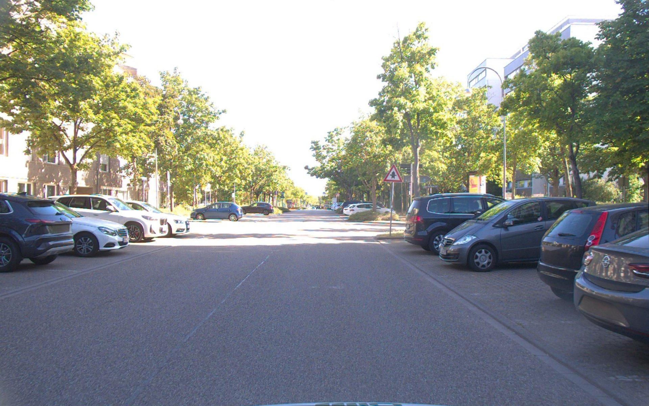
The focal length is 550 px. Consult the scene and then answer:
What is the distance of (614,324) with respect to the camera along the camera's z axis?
5060mm

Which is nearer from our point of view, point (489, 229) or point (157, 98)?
point (489, 229)

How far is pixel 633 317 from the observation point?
4.85m

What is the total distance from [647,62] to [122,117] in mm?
23761

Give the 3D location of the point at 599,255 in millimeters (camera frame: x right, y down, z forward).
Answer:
(2734, 536, 5525)

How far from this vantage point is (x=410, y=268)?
13363 millimetres

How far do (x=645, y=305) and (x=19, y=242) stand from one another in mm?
11450

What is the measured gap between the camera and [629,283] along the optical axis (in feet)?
16.5

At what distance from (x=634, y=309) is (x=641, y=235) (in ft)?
3.40

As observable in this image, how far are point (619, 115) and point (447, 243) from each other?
1225cm

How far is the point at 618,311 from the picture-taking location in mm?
5086

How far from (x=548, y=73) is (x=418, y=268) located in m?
9.63

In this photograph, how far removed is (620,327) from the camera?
5.02 meters

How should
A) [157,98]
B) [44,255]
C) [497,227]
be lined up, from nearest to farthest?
[44,255] < [497,227] < [157,98]

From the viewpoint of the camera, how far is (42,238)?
1156 centimetres

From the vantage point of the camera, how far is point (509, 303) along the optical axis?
848cm

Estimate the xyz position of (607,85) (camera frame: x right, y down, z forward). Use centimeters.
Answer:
(1071, -421, 2108)

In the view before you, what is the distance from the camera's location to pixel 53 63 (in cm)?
1765

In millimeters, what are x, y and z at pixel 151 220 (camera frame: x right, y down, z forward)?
(-6460, 719, 19808)

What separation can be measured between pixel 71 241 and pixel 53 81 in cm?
768

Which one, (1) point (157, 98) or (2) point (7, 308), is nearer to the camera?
(2) point (7, 308)

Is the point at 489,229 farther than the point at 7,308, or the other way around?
the point at 489,229

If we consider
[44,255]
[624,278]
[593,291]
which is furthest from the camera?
[44,255]
